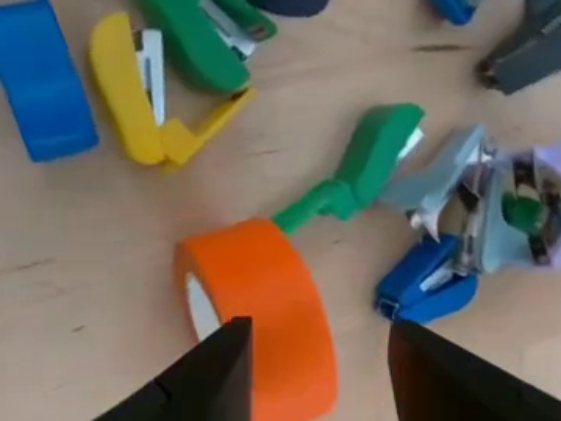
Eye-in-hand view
Q1. Which way, left or right, would the blue tape roll at (22, 35) travel in the picture if someone kicked it straight away from the orange tape roll at (241, 273)?
A1. left

Q2. With y measured downward from the top of the image, whose center has the lower y number, the blue tape roll at (22, 35) or the orange tape roll at (241, 273)?
A2. the blue tape roll

Q3. To carry something from the orange tape roll at (241, 273) over to the blue tape roll at (22, 35), which direction in the camera image does the arm travel, left or right?
A3. left

Q4. With a gradient filter shading the lower part of the frame, which of the orange tape roll at (241, 273) or the blue tape roll at (22, 35) receives heavier shading?
A4. the orange tape roll

